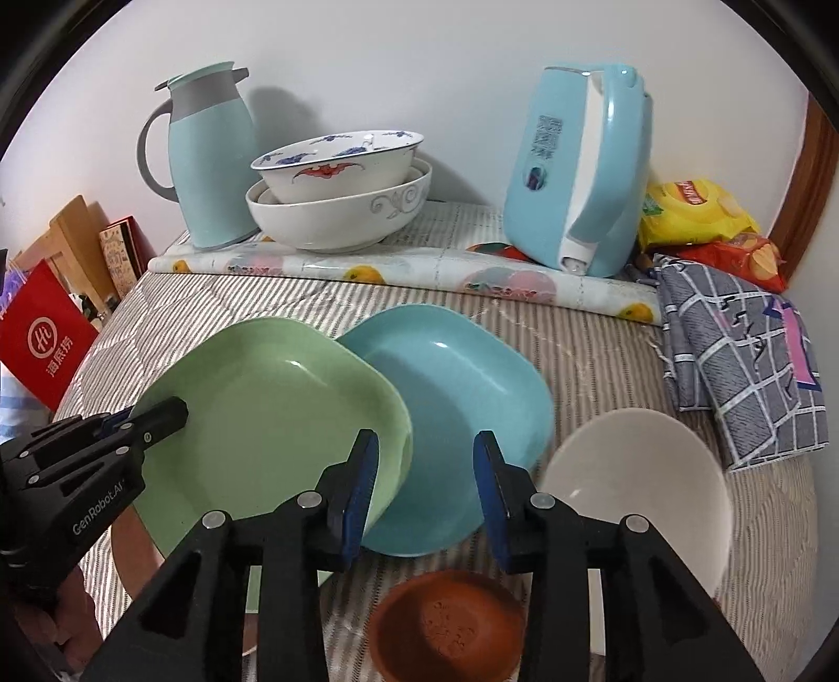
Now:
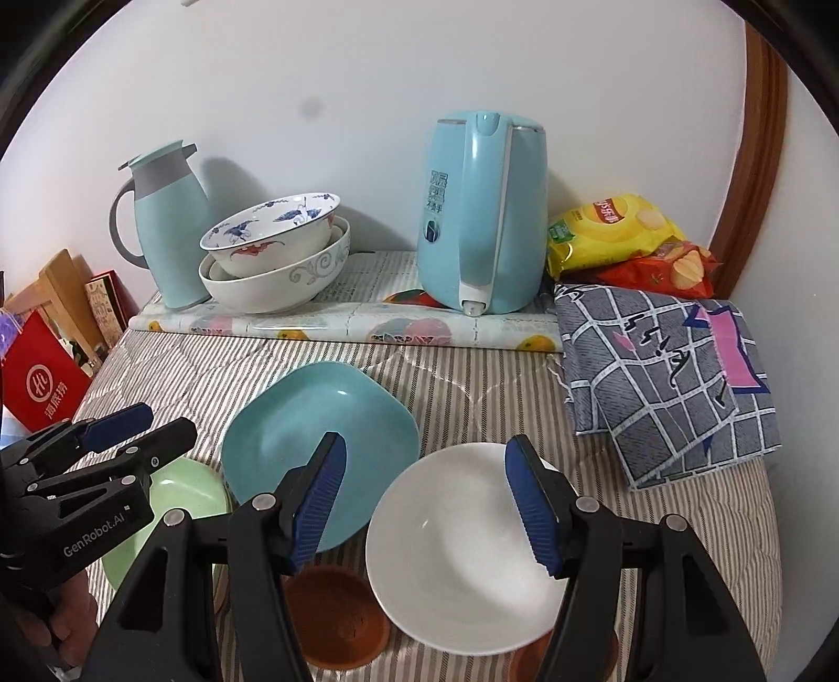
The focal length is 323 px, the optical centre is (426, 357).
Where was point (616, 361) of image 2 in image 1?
[725, 337]
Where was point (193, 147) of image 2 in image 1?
[244, 71]
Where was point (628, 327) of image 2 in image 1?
[723, 306]
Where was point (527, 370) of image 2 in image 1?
[627, 339]
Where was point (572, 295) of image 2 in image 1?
[677, 266]
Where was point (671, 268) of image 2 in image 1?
[751, 258]
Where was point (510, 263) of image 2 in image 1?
[616, 224]
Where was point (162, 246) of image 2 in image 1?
[197, 177]
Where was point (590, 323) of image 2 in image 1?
[698, 296]
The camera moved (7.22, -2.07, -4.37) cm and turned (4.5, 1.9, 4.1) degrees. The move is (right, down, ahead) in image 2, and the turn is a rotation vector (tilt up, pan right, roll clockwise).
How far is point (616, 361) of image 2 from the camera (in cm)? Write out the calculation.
Match in image 1: (725, 337)
Lens distortion: too large to triangulate
Depth by eye: about 21.6 cm
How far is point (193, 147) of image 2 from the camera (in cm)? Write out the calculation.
Match in image 1: (244, 71)
Lens distortion: too large to triangulate
Depth by eye: about 28.6 cm
